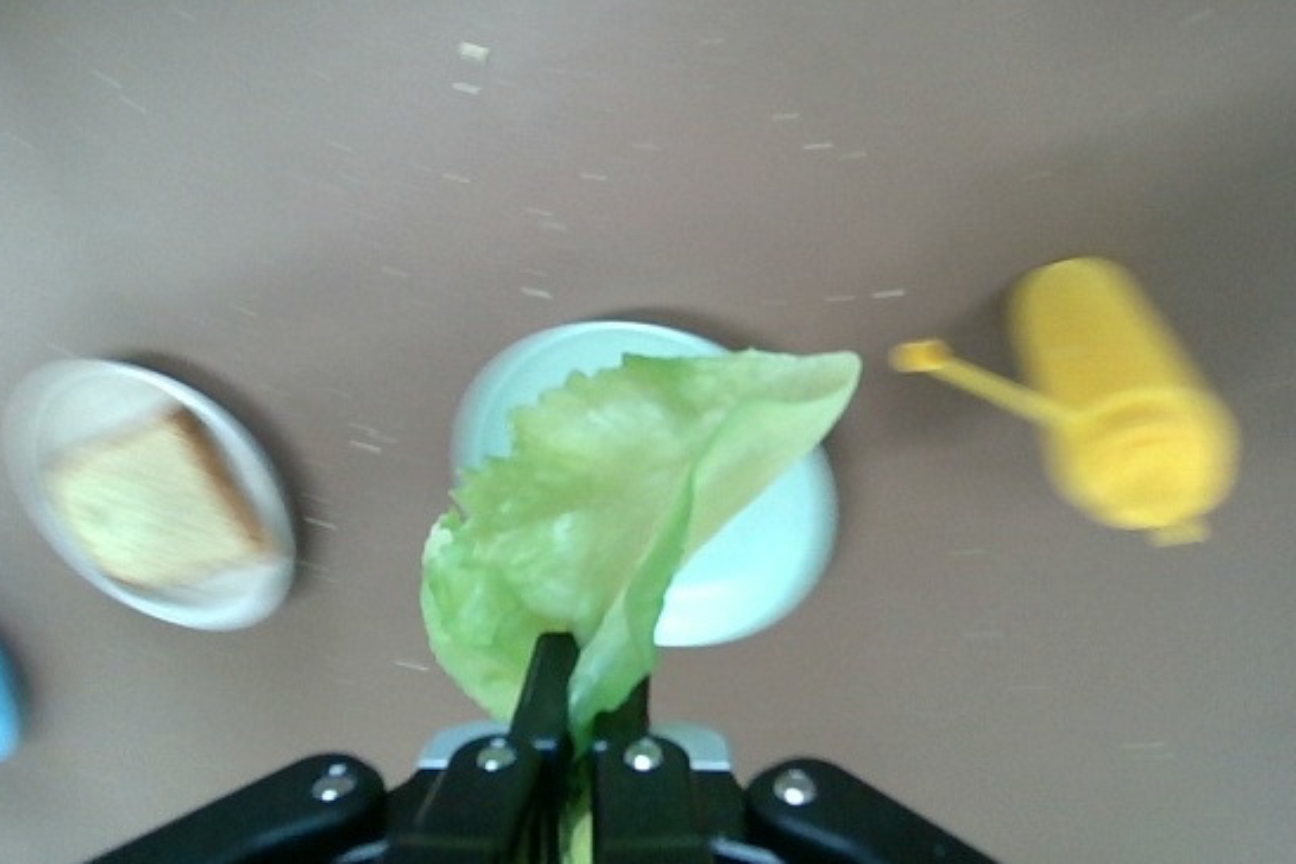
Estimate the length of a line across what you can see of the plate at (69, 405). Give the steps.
Physical size ≈ 22.3 cm
Edges: (35, 375), (272, 611)
Size in the image = √((272 − 35)² + (611 − 375)²) = 334 px
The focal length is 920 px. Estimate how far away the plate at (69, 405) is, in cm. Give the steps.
Distance from the camera = focal length × physical size / size in the image = 920 × 22.3 / 334 = 61.4 cm
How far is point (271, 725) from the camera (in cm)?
69.3
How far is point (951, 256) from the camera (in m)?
0.42
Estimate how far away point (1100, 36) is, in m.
0.37
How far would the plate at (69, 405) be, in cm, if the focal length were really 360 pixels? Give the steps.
Distance from the camera = focal length × physical size / size in the image = 360 × 22.3 / 334 = 24.0 cm
